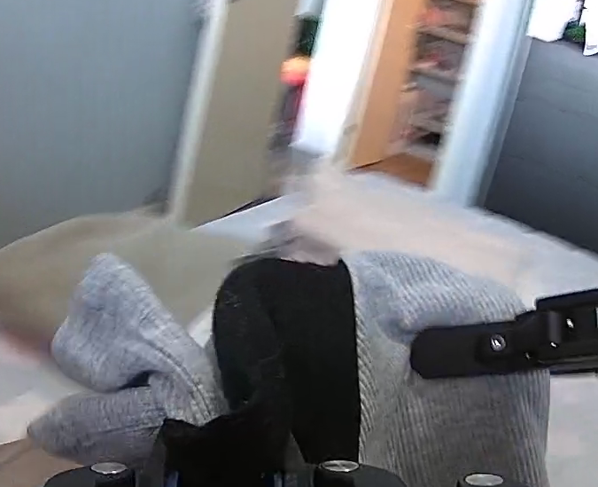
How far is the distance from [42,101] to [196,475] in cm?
164.5

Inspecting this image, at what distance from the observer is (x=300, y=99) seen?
3788 mm

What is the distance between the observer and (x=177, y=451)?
0.122m

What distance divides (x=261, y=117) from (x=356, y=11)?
4.447ft

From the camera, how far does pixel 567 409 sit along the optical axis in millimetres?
756

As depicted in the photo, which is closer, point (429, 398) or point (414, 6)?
point (429, 398)

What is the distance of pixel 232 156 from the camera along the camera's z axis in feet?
7.810

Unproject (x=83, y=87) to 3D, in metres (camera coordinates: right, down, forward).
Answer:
(-0.574, -0.429, 1.697)

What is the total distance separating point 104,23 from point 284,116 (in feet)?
7.159

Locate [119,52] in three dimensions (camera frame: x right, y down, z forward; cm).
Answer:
(-49.6, -54.2, 176.7)

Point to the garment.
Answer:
(287, 364)

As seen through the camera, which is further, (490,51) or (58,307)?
(490,51)

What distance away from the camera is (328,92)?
12.073 feet

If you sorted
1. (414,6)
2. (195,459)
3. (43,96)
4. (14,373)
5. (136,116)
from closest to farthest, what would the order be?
1. (195,459)
2. (14,373)
3. (43,96)
4. (136,116)
5. (414,6)

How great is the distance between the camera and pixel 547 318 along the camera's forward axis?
0.179 metres

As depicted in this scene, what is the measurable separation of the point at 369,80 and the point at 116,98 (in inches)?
85.65

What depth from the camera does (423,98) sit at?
450.6cm

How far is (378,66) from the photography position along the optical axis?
3.786m
